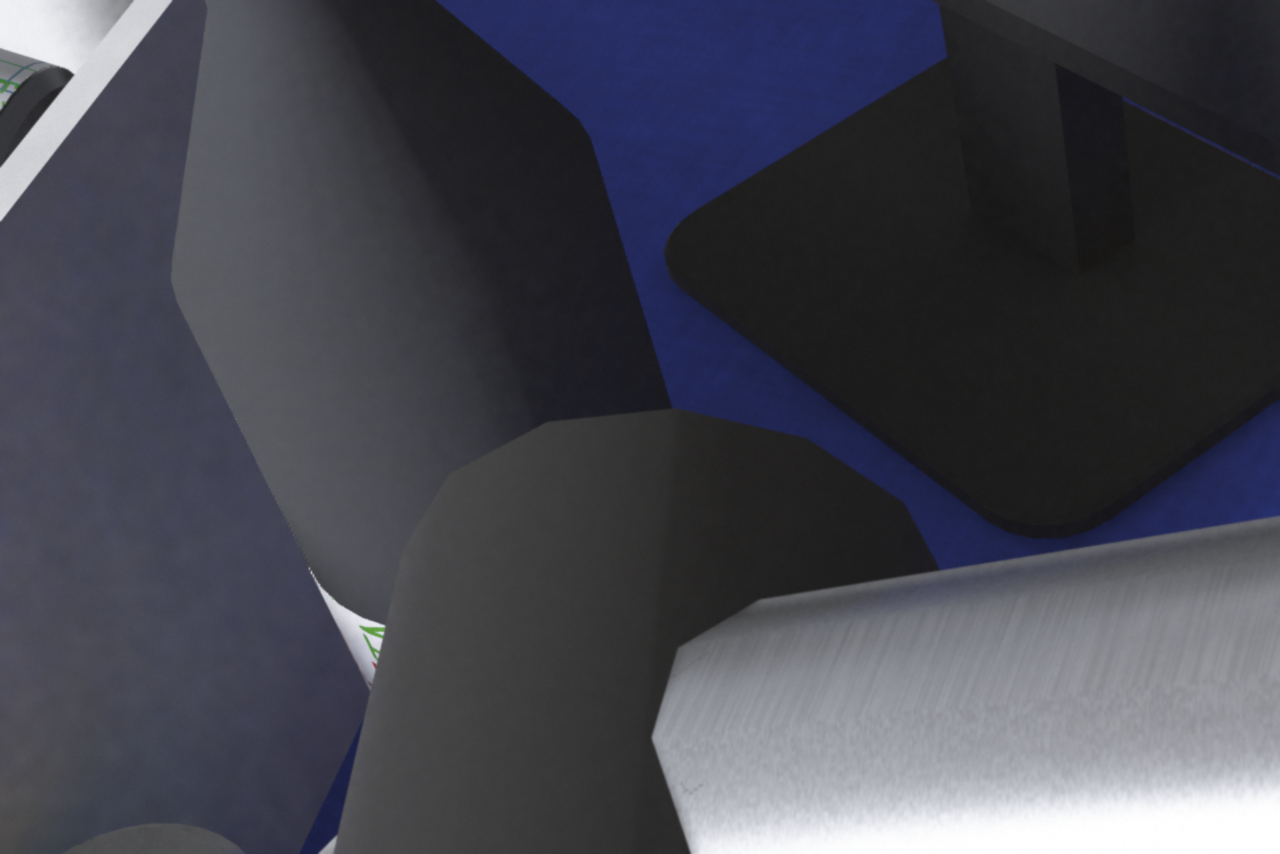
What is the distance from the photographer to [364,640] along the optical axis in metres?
0.450

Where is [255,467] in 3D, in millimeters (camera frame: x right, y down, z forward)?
(-106, 11, 570)

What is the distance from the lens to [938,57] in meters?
0.818

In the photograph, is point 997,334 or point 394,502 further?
point 997,334

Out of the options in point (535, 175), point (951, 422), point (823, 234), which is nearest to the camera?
point (535, 175)

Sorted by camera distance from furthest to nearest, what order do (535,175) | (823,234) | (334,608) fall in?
1. (823,234)
2. (334,608)
3. (535,175)

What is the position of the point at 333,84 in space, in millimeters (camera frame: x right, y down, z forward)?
(-54, -61, 368)

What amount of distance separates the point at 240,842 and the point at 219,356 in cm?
21.7

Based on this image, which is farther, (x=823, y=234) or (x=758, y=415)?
(x=823, y=234)

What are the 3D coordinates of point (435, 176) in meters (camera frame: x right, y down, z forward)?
(-0.037, -0.045, 0.376)

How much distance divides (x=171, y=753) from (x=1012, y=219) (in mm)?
338

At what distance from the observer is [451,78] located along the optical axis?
0.380m

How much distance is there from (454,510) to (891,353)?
0.395 metres

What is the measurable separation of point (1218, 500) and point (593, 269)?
286mm

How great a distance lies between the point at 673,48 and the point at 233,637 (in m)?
0.394

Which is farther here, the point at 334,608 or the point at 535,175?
the point at 334,608

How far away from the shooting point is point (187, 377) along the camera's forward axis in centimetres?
53.8

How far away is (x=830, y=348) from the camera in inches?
27.22

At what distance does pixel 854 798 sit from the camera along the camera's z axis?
23.2 centimetres

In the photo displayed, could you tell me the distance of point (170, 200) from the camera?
1.732 ft

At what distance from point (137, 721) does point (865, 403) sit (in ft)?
0.853

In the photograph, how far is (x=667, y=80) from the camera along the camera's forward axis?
0.851m

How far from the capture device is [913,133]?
30.25 inches
